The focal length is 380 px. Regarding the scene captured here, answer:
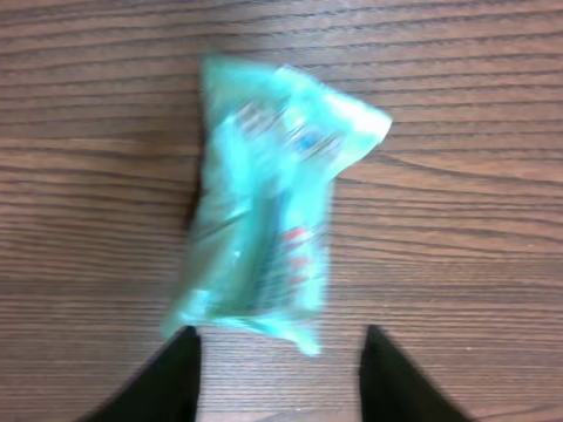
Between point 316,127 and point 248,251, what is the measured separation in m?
0.063

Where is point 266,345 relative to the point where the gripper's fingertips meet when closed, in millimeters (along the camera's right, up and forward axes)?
(-6, -44, 126)

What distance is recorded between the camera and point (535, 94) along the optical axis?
0.191 metres

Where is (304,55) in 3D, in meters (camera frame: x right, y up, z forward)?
(0.010, 0.071, 0.174)

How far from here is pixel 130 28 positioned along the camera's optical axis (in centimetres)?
16.3

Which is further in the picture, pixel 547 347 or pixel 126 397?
pixel 547 347

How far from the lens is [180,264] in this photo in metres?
0.199

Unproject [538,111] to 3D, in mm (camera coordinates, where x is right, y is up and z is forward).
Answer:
(131, 50, 194)

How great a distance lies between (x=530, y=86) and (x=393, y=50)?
0.241ft

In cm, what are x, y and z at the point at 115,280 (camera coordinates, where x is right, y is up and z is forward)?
(-8.8, -3.7, 19.9)

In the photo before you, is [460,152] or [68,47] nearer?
[68,47]

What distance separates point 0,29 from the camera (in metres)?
0.158

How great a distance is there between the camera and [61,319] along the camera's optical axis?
203mm

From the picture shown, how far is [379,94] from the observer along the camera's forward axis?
18.3 centimetres

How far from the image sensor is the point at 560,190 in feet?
0.685

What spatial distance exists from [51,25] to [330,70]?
12.3 cm

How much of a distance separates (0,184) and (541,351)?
1.061ft

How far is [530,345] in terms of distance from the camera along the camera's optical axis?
24.1cm

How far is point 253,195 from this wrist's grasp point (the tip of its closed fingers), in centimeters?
9.1

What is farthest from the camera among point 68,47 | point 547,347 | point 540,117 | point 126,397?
point 547,347

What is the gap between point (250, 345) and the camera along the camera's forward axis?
22.0 centimetres

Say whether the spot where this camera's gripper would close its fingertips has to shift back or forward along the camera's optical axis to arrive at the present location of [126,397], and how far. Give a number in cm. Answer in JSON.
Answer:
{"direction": "back", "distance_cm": 3.4}

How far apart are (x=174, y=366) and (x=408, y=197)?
160 mm

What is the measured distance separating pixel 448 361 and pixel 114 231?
8.35 inches

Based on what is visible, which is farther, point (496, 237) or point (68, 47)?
point (496, 237)

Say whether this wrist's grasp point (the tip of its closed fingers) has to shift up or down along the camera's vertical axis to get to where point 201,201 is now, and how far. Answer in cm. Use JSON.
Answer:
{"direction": "up", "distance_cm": 3.9}

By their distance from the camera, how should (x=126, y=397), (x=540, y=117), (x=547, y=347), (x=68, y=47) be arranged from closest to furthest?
(x=126, y=397) → (x=68, y=47) → (x=540, y=117) → (x=547, y=347)
